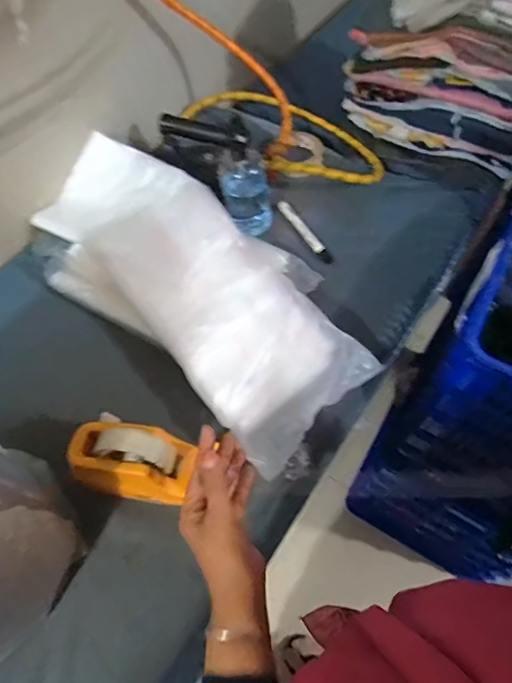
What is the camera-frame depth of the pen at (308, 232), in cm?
81.0
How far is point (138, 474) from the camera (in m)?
0.521
